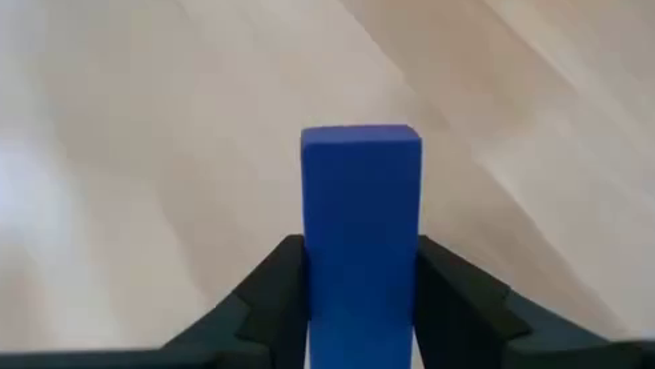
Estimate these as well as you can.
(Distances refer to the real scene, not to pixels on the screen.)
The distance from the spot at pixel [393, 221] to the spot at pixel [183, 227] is 16 cm.
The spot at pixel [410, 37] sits 20 cm from the camera.
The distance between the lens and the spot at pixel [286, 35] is 22 cm.
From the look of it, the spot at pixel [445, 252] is 9 cm from the camera.
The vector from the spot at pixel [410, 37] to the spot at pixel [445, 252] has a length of 13 cm.
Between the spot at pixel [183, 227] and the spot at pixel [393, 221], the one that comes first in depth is the spot at pixel [393, 221].
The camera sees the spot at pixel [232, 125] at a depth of 22 cm.
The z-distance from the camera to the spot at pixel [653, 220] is 15 cm.
